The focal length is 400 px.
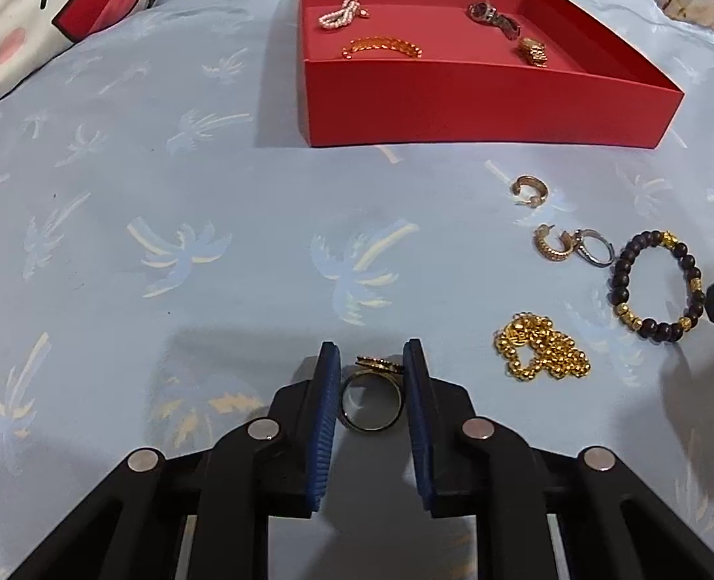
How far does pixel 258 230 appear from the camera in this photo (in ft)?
0.538

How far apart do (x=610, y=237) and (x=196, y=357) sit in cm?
19.0

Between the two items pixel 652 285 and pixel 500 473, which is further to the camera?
pixel 652 285

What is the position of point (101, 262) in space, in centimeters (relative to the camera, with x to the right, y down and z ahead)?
(-11.3, -0.9, 15.2)

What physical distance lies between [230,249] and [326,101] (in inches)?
3.21

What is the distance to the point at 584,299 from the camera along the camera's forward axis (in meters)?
0.148

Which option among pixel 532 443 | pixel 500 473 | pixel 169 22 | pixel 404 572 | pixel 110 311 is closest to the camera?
pixel 500 473

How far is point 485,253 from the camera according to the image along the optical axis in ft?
0.527

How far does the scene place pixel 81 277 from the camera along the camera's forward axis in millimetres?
147

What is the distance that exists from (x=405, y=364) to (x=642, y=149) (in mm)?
235

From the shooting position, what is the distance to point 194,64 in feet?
0.828

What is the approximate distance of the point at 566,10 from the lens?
26.4 cm

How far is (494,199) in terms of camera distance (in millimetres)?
178

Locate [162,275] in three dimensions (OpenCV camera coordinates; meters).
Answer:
(-0.079, -0.004, 0.150)

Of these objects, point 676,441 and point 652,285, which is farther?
point 652,285

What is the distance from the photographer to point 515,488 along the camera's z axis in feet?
0.206

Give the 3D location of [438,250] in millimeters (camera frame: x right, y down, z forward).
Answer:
(33, -16, 161)

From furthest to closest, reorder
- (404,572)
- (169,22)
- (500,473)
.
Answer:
(169,22) → (404,572) → (500,473)

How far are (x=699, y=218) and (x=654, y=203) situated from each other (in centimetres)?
3.9

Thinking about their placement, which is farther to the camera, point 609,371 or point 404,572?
point 609,371

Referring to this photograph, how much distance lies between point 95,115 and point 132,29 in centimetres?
17.4

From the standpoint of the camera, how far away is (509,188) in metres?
0.183

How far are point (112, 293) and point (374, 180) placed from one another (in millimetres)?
128
